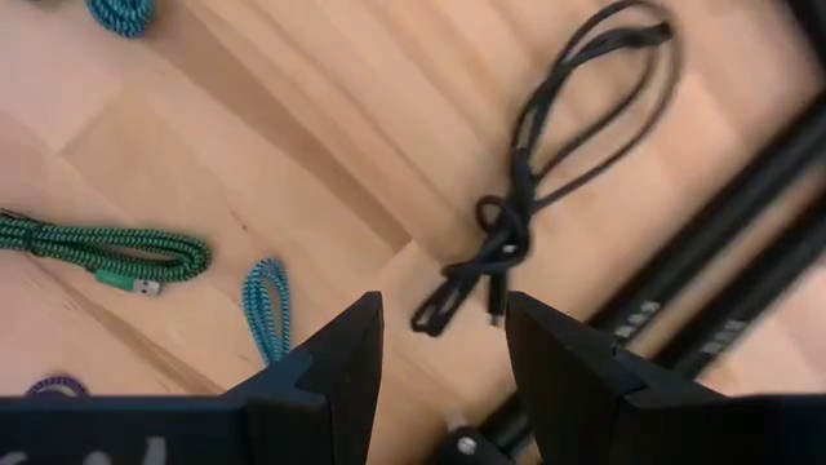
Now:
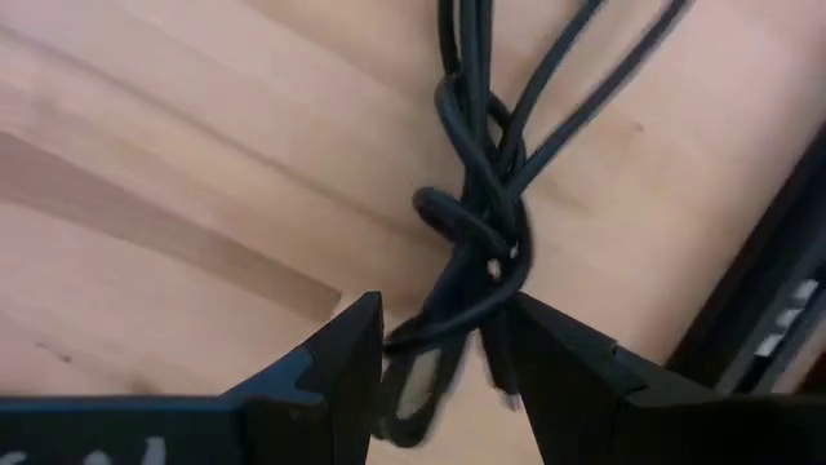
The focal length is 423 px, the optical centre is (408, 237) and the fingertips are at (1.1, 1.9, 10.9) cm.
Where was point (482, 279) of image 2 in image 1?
[503, 251]
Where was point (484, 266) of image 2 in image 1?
[502, 248]
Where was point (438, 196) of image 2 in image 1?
[487, 207]
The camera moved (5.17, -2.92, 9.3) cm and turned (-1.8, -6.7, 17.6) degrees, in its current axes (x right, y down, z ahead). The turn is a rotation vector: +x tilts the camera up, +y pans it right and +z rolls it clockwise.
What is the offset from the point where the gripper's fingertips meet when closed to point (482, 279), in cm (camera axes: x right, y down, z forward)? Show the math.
Same point in image 1: (503, 251)
Lens distortion: small
With the camera's turn undone = (503, 251) rotated by (1.8, 6.7, -17.6) degrees = (554, 200)
Parallax in y = 200 - 279 = -79 px
Pixels from centre = 200 - 237 = -37 px
Depth = (focal length * move down - pixels from centre * move ahead) / parallax = (423 * (-2.92) - (-37) * 9.3) / (-79) = (-1235.16 - (-344.1)) / (-79) = -891.06 / (-79) = 11.3 cm
Right of the camera = (x - centre x) * depth / focal length = (482 - 408) * 11.3 / 423 = 2.0 cm
Down from the camera = (y - centre y) * depth / focal length = (279 - 237) * 11.3 / 423 = 1.1 cm
Offset = (right, down, depth) - fingertips = (2.0, 1.1, 11.3) - (1.1, 1.9, 10.9) = (0.9, -0.8, 0.4) cm
Would closing now pinch that exact spot? maybe
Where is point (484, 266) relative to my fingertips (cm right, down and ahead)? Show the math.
Same point in image 1: (502, 248)
Lens distortion: small
With the camera's turn undone = (502, 248) rotated by (1.8, 6.7, -17.6) degrees = (552, 197)
Parallax in y = 197 - 266 = -69 px
Pixels from centre = 197 - 237 = -40 px
Depth = (focal length * move down - pixels from centre * move ahead) / parallax = (423 * (-2.92) - (-40) * 9.3) / (-69) = (-1235.16 - (-372)) / (-69) = -863.16 / (-69) = 12.5 cm
Right of the camera = (x - centre x) * depth / focal length = (484 - 408) * 12.5 / 423 = 2.2 cm
Down from the camera = (y - centre y) * depth / focal length = (266 - 237) * 12.5 / 423 = 0.9 cm
Offset = (right, down, depth) - fingertips = (2.2, 0.9, 12.5) - (1.1, 1.9, 10.9) = (1.1, -1.0, 1.6) cm
Would closing now pinch that exact spot? no
